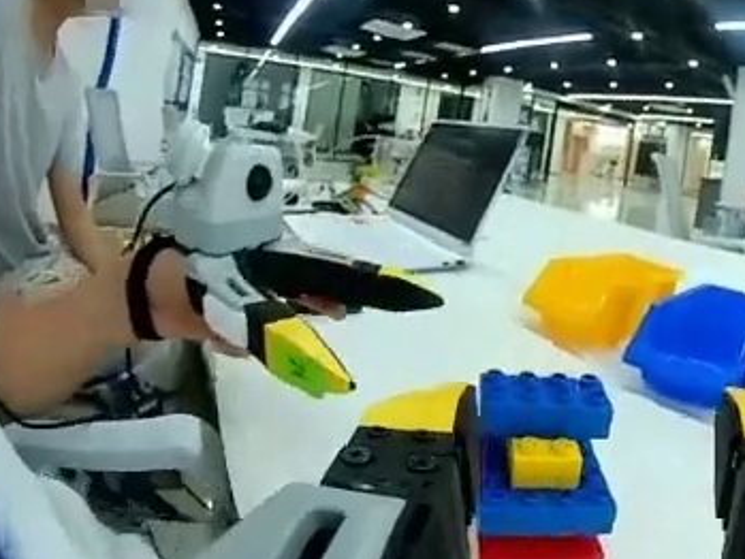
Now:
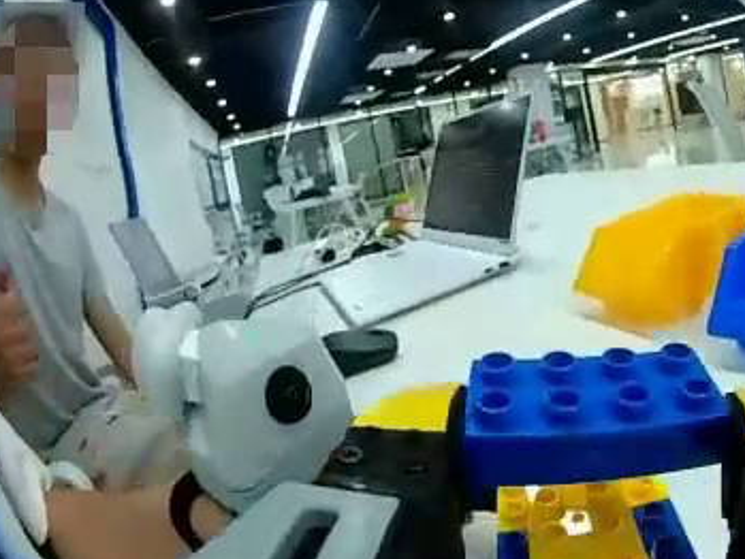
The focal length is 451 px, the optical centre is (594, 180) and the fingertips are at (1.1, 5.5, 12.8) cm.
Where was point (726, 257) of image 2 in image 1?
[649, 312]
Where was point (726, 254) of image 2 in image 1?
[649, 310]
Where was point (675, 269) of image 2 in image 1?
[605, 312]
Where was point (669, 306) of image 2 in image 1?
[594, 336]
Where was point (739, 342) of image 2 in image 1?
[642, 372]
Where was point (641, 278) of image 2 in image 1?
[577, 309]
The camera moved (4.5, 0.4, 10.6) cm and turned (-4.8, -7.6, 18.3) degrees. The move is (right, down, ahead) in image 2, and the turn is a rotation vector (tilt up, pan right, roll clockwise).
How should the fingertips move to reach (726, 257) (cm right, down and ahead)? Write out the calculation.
Same point in image 1: (649, 312)
Lens distortion: too large to triangulate
Depth by eye ≈ 32.0 cm
Right of the camera ≈ 9.8 cm
Down from the camera ≈ 5.6 cm
From the fingertips = (right, down, depth) − fingertips = (9.8, 5.6, 32.0) − (1.1, 5.5, 12.8) = (8.7, 0.1, 19.2) cm
If I closed now, would that point be between the fingertips? no
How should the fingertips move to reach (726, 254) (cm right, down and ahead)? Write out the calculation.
Same point in image 1: (649, 310)
Lens distortion: too large to triangulate
Depth by eye ≈ 32.1 cm
Right of the camera ≈ 9.8 cm
Down from the camera ≈ 5.5 cm
From the fingertips = (right, down, depth) − fingertips = (9.8, 5.5, 32.1) − (1.1, 5.5, 12.8) = (8.7, 0.0, 19.3) cm
If I closed now, would that point be between the fingertips? no
